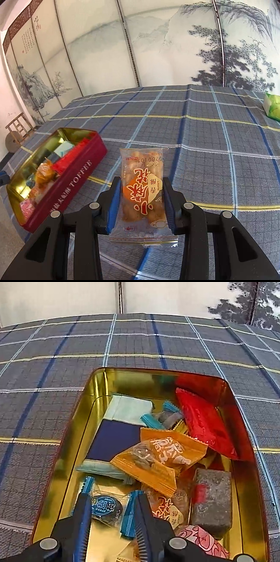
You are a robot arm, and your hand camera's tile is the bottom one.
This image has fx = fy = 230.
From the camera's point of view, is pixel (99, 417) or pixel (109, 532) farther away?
Pixel (99, 417).
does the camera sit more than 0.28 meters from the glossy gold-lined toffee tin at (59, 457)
No.
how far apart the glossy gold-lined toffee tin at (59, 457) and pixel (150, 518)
0.119 meters.
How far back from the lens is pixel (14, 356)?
0.432 meters.
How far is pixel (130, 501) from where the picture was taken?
0.188 meters.
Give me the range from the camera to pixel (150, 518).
0.092 meters.
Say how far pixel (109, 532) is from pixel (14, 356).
0.433 meters.
